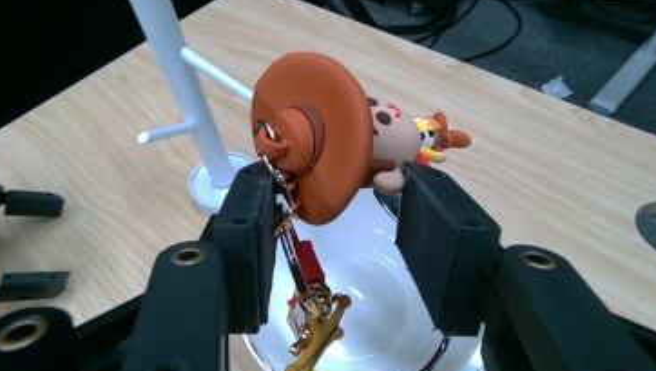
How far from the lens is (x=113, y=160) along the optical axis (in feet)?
1.20

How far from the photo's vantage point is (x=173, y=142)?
374 millimetres

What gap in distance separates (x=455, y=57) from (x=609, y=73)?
47.3 cm

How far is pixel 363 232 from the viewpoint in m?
0.25

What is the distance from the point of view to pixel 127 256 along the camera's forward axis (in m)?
0.30

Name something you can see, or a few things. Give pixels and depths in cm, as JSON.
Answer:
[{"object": "white bowl", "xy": [377, 351], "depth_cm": 23.1}]

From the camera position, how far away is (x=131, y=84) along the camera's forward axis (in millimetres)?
435

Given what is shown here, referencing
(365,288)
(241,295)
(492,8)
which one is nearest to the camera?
(241,295)

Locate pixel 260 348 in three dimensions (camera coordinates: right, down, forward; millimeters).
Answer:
(-33, 79, 189)

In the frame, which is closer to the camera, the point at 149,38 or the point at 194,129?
the point at 149,38

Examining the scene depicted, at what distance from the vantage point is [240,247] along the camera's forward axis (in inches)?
2.96

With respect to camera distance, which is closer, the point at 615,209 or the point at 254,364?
the point at 254,364

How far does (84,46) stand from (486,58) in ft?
4.00

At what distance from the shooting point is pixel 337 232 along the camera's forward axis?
25.5 cm

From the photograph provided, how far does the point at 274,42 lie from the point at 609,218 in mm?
366

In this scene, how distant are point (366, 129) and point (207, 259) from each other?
4.3cm

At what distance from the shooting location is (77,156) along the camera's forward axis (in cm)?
37.4

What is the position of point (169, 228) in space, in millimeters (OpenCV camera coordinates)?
(-130, 36, 316)
